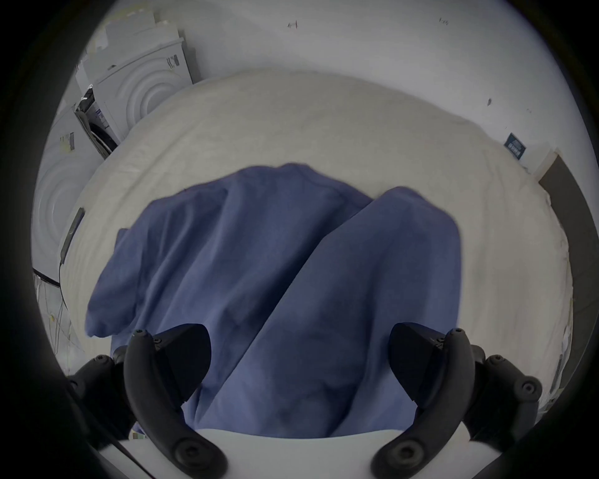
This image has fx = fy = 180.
What's the camera's distance to the spot at x=211, y=141?
[a] 173 millimeters
[b] 253 millimeters
Answer: b
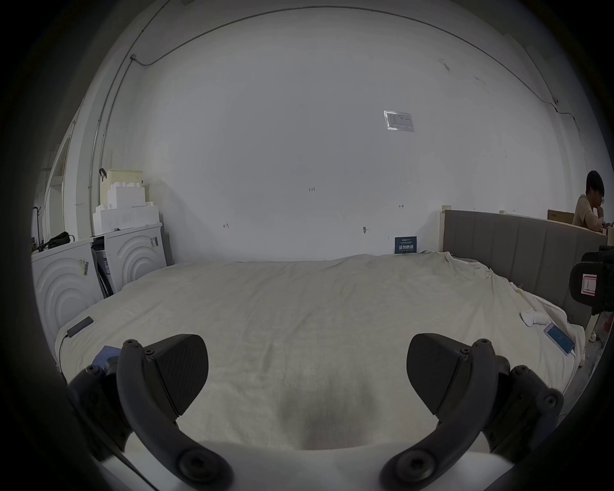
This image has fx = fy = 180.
What's the camera's distance to the spot at x=204, y=235?
[a] 1903 millimeters
[b] 842 millimeters
[c] 1266 millimeters
Answer: c
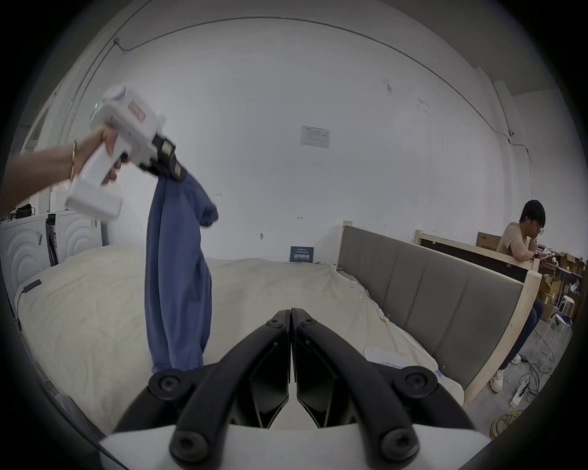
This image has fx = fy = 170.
What's the camera's distance to the spot at x=303, y=98?
[a] 678 millimeters
[b] 1115 millimeters
Answer: b
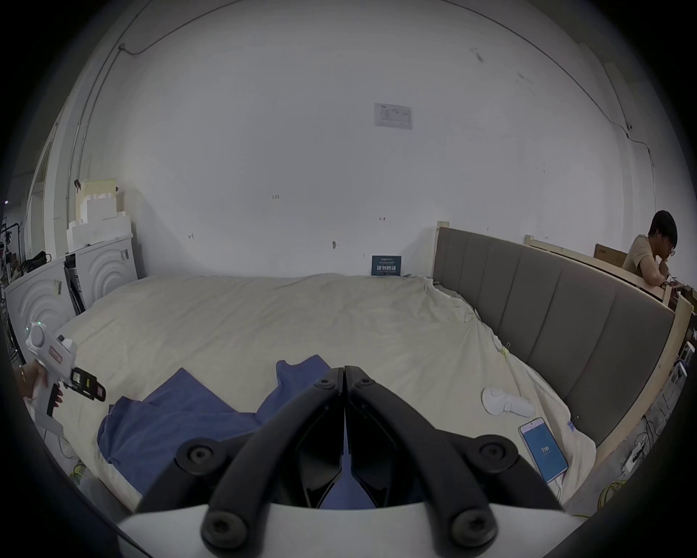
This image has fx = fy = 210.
What's the camera's distance to the spot at x=247, y=270?
[a] 3506 millimeters
[b] 2447 millimeters
[c] 1708 millimeters
[d] 1192 millimeters
Answer: d
